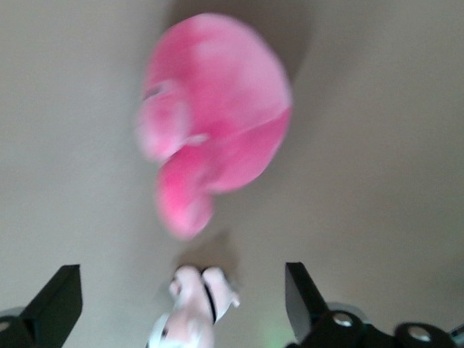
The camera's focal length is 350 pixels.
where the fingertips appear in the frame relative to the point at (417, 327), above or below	above
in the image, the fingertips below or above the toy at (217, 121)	below
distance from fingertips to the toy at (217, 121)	6.9 inches
